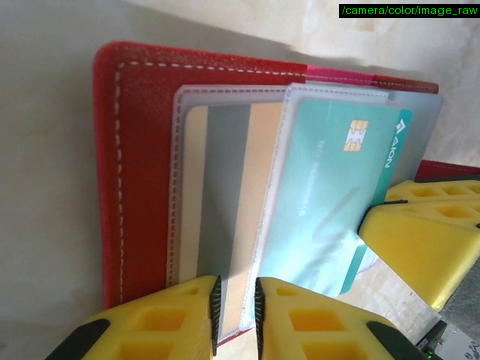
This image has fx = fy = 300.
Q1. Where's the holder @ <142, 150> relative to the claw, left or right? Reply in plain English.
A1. To reach the holder @ <142, 150>, the hand has to go left.

